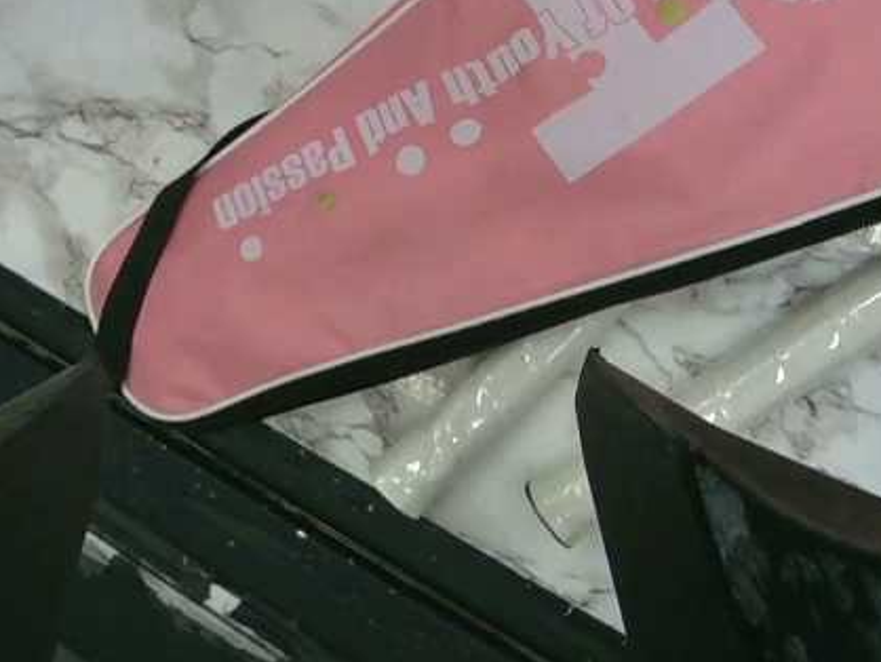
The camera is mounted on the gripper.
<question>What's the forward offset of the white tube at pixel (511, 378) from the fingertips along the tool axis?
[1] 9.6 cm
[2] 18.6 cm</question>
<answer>[1] 9.6 cm</answer>
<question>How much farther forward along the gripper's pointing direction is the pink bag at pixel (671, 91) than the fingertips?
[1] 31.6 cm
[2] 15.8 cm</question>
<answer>[2] 15.8 cm</answer>
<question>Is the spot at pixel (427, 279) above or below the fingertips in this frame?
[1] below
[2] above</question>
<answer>[2] above</answer>
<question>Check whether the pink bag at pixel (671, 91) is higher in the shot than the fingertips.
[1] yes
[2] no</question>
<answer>[1] yes</answer>
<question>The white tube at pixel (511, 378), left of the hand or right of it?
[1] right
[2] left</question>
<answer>[1] right</answer>
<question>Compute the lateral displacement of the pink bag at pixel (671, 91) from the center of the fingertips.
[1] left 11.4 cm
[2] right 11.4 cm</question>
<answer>[2] right 11.4 cm</answer>
